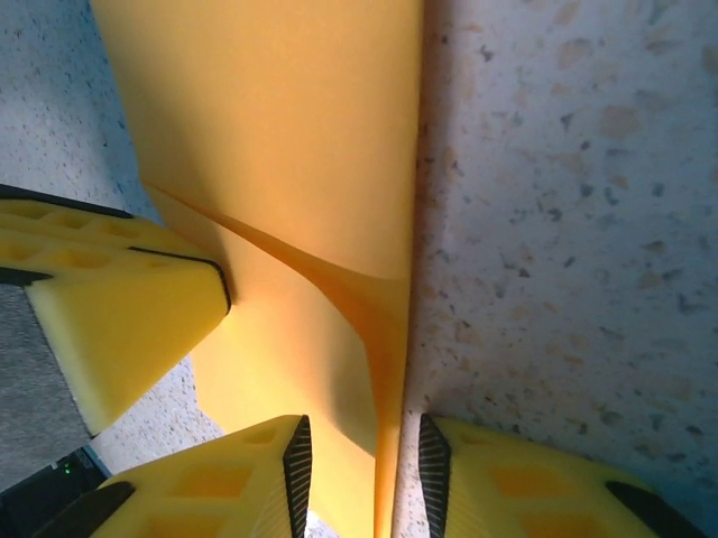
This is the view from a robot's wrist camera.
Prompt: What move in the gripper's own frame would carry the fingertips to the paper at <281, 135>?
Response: The gripper should go 2 centimetres left, 6 centimetres up and 2 centimetres forward.

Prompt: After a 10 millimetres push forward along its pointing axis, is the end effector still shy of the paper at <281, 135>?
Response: Yes.

